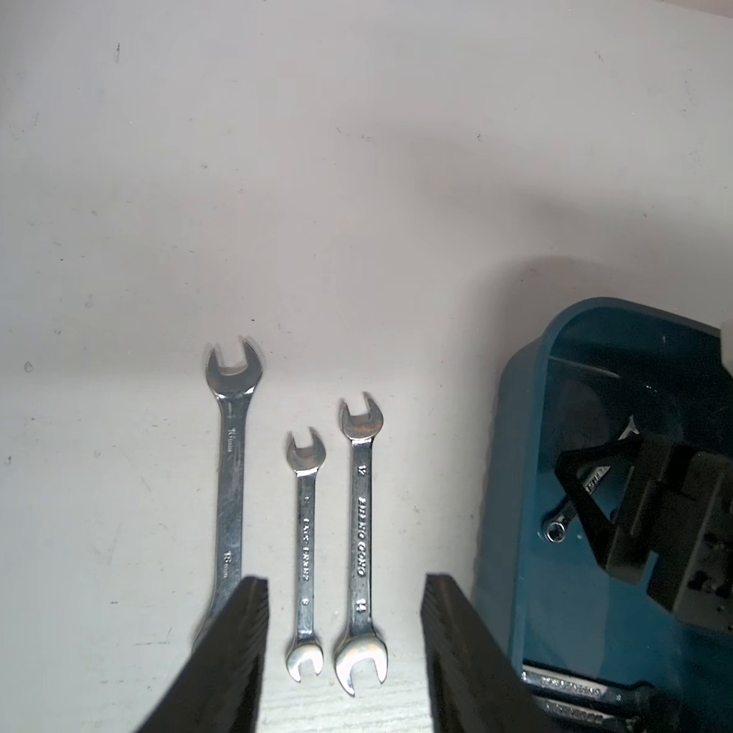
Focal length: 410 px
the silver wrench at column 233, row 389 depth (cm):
24.8
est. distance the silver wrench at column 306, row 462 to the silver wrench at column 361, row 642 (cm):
9.7
